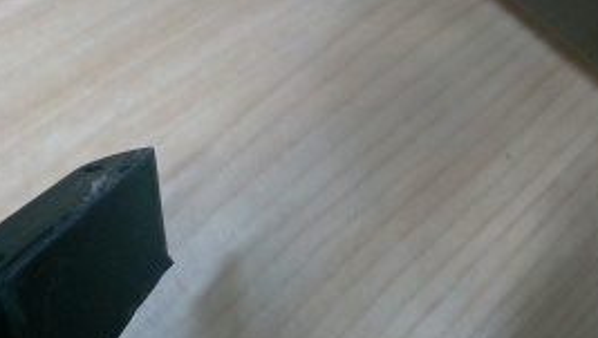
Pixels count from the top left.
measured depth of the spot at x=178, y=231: 0.118 m
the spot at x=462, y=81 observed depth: 0.127 m
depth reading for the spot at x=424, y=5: 0.140 m
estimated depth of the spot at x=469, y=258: 0.108 m
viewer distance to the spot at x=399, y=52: 0.133 m
